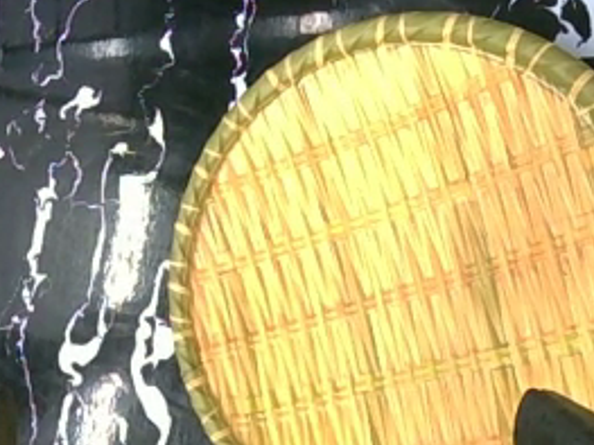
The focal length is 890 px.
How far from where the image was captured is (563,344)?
269 mm

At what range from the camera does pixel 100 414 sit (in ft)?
1.221

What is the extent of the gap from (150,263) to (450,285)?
131 mm

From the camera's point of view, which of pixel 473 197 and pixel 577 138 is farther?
pixel 473 197

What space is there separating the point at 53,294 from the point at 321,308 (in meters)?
0.139

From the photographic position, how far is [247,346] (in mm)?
320

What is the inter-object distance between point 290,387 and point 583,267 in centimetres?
10.9

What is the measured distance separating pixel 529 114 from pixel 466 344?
75 mm

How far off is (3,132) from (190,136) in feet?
0.342

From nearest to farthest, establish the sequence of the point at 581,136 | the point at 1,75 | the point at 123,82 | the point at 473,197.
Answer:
the point at 581,136, the point at 473,197, the point at 123,82, the point at 1,75

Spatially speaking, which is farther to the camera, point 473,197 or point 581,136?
point 473,197

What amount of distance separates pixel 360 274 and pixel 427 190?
3.7 centimetres

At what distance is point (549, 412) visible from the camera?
13.2 cm

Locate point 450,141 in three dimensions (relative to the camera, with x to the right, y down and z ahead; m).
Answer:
(0.049, -0.026, 0.288)

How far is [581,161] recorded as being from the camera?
0.868 ft

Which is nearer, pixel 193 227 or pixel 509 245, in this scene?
pixel 509 245

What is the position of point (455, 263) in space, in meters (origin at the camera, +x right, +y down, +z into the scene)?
(0.051, 0.014, 0.290)

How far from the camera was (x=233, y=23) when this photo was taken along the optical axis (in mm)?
345

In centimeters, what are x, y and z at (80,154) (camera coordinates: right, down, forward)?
(-9.3, -2.9, 38.1)

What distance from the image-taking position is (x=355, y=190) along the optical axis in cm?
30.5

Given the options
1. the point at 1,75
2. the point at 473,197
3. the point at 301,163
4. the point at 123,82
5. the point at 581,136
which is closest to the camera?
the point at 581,136

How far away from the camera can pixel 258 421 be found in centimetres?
31.4

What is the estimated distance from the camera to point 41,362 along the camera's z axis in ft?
1.275
